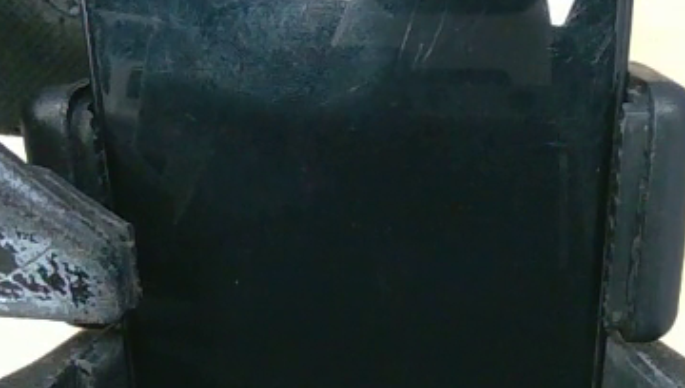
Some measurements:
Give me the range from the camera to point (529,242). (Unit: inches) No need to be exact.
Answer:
approximately 4 in
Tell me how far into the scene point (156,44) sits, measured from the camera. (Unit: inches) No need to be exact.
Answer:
approximately 4 in
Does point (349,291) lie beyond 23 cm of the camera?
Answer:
no
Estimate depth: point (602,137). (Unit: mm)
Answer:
approximately 106 mm
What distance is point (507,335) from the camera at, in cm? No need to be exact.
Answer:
approximately 12 cm
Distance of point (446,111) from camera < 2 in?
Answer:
no
